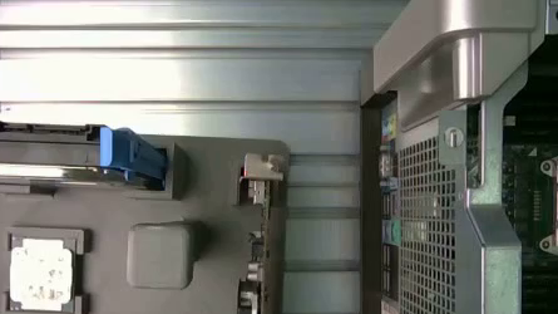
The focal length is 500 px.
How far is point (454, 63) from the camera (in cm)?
21.3
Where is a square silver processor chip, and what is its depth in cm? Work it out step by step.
Position in the image: (42, 264)
Edges: (42, 239), (42, 310)
Size in the image = 310 - 239 = 71 px
Real size ≈ 5.0 cm
Depth = focal length · real size / size in the image = 500 · 5.0 / 71 = 35.2 cm
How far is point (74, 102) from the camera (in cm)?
36.7
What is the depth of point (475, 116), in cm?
21.8
